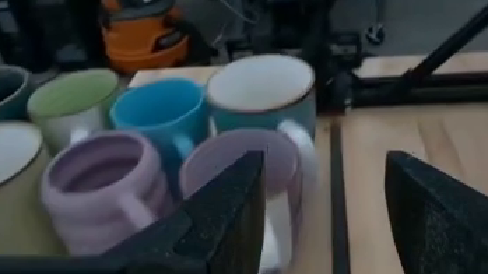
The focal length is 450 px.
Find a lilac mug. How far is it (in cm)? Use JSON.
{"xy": [104, 218], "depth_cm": 31.6}
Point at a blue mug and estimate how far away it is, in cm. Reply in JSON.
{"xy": [259, 90], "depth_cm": 38.6}
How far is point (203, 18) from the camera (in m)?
3.412
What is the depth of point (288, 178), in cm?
31.4
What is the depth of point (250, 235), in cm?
8.3
